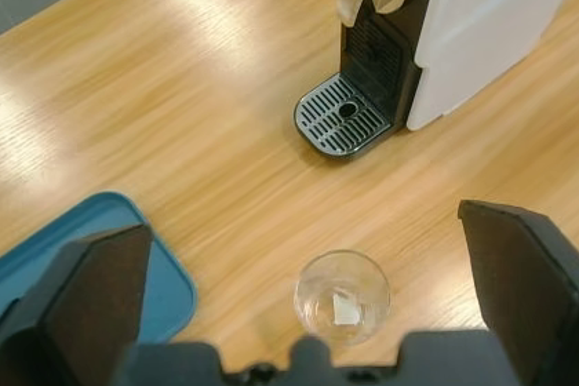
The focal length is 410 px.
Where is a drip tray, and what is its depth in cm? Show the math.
Location: (335, 117)
Opposite edges: (314, 146), (363, 97)
Size in the image = √((363 - 314)² + (146 - 97)²) = 69 px
Real size ≈ 7.3 cm
Depth = focal length · real size / size in the image = 410 · 7.3 / 69 = 43.4 cm
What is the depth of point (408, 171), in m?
0.418
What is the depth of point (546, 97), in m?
0.436
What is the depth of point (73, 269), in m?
0.084
